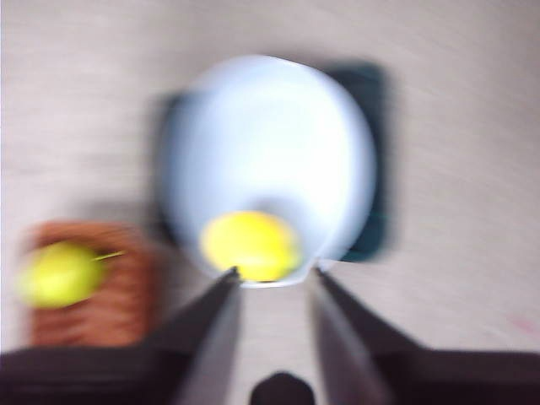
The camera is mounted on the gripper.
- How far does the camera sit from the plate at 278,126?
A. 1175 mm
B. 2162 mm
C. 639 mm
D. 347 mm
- D
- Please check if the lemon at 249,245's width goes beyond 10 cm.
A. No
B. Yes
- A
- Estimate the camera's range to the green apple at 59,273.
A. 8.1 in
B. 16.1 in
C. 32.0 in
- B
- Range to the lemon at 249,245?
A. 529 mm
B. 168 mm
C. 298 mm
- C
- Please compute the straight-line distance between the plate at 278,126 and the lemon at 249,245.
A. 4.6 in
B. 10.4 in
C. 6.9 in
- A
